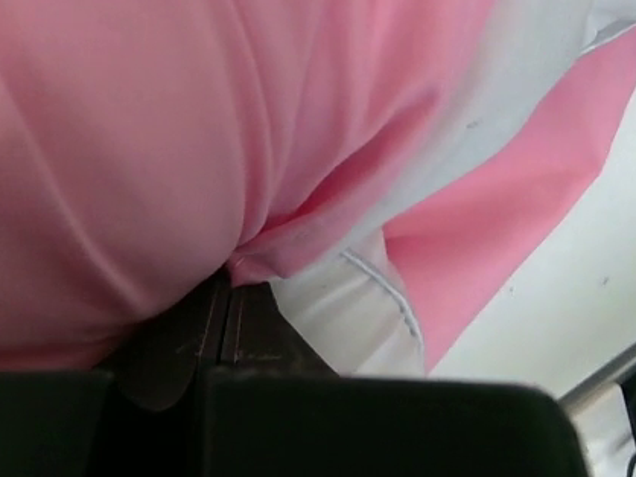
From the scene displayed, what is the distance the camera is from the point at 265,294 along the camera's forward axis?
0.387 feet

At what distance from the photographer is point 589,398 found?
0.364m

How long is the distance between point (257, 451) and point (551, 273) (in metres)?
0.299

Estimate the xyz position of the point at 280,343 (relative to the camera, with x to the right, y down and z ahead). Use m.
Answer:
(-0.006, 0.016, 0.093)

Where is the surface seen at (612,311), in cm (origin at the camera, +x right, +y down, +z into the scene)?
(15.8, 3.9, 34.1)

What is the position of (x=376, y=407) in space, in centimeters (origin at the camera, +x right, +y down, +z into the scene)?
(0.3, 0.9, 3.4)

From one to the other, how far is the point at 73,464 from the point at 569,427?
0.093 feet

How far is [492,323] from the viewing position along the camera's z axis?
11.97 inches

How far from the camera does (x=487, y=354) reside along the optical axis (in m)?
0.313

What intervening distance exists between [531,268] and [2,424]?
0.293 meters

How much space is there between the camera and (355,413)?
0.034 metres

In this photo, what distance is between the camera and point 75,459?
0.114 ft

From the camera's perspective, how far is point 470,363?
31.0 centimetres

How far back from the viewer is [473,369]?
12.33 inches

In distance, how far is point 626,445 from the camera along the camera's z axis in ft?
1.310
